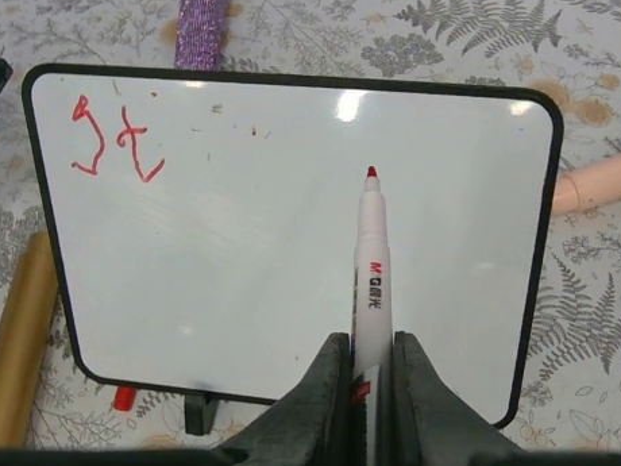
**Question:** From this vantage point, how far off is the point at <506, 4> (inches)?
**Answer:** 22.0 inches

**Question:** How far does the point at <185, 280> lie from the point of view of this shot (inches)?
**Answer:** 14.6 inches

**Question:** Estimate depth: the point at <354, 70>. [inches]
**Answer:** 21.5 inches

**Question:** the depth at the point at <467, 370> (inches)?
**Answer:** 13.5 inches

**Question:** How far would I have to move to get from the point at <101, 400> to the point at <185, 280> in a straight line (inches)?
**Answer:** 5.2 inches

